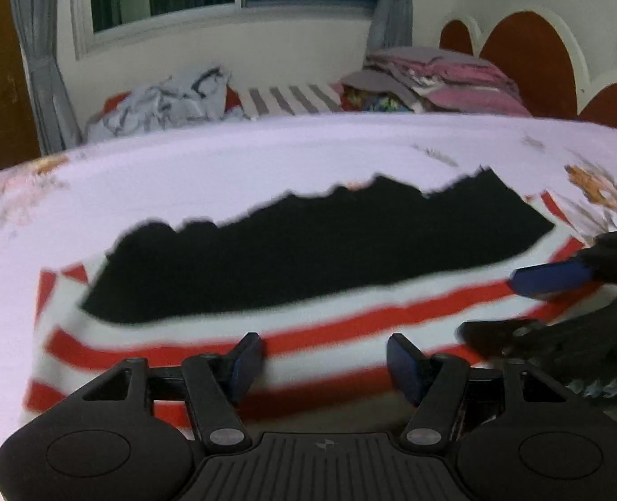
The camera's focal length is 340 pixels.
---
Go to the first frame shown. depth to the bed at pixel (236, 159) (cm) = 35.7
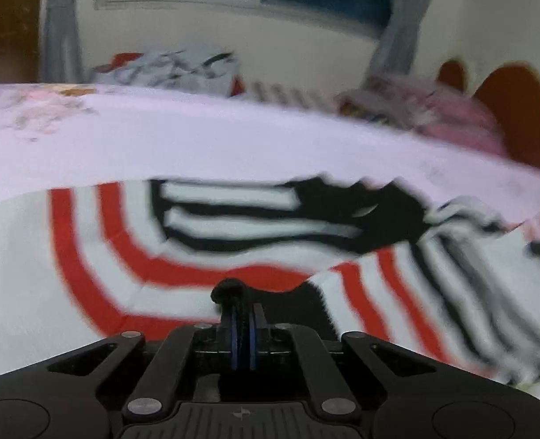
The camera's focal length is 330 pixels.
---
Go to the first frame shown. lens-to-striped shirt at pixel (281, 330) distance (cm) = 18.0
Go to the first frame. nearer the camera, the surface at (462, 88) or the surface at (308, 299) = surface at (308, 299)
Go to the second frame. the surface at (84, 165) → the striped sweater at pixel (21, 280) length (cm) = 14.3
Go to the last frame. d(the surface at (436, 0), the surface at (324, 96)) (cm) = 99.5
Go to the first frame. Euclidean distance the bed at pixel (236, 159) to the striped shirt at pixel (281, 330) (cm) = 23.7
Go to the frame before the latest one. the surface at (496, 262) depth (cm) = 22.5
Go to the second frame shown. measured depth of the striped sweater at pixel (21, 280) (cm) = 15.5
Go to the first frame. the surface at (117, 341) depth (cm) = 17.0
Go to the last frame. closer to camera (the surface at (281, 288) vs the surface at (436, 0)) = surface at (281, 288)
